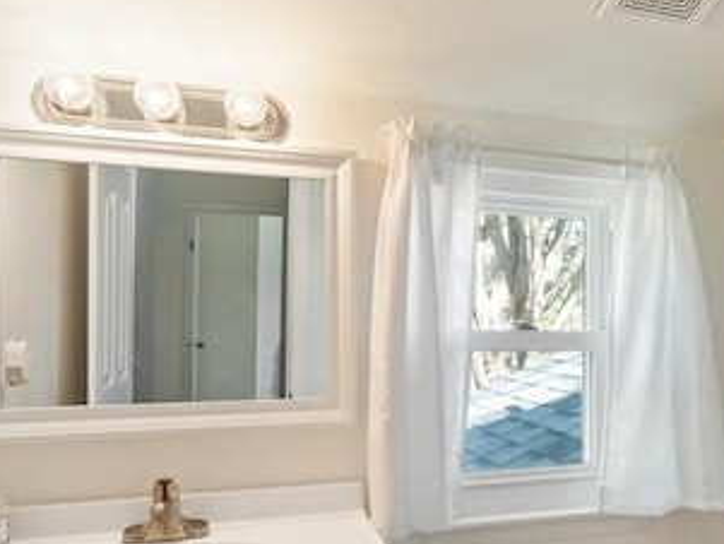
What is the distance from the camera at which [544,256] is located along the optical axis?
1745 mm

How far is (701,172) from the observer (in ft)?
5.75

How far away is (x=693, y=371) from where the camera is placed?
5.16 ft

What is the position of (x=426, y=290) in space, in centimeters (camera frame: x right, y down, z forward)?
(16, 4, 152)

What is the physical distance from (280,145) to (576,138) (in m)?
0.77

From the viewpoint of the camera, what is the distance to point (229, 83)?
5.29 feet

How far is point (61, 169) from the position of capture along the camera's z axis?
5.12 ft

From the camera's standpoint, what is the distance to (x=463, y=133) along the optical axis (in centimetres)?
157

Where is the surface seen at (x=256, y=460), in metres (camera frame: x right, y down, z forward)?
(-0.23, 0.44, 1.54)

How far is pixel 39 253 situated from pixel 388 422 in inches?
32.2

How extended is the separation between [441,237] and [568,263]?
43 cm

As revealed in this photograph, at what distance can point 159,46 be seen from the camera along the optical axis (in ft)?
5.13

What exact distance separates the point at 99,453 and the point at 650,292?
53.2 inches

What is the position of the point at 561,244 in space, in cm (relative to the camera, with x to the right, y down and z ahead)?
(56, -8, 176)

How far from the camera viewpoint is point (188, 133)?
5.13 ft

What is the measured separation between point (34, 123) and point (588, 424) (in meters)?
1.48

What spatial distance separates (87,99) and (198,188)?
265 mm

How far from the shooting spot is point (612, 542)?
5.31 feet
